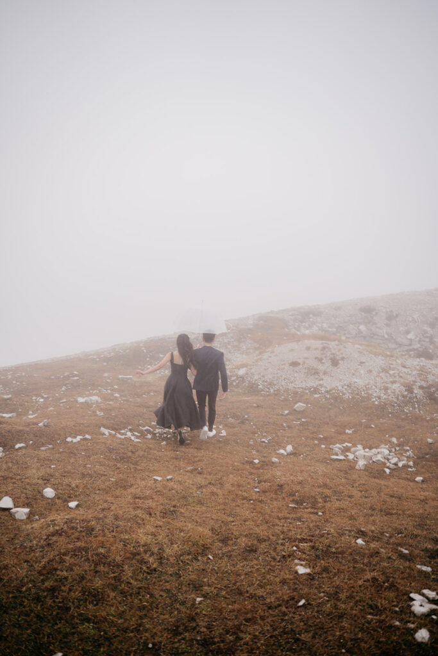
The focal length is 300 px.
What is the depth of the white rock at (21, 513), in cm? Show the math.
Edge pixels: (9, 511), (29, 512)
Real size ~ 35.8 cm
Size in the image = sqrt((29 - 9)**2 + (512 - 511)**2) = 20 px
Depth = focal length * real size / size in the image = 300 * 35.8 / 20 = 537.0 cm
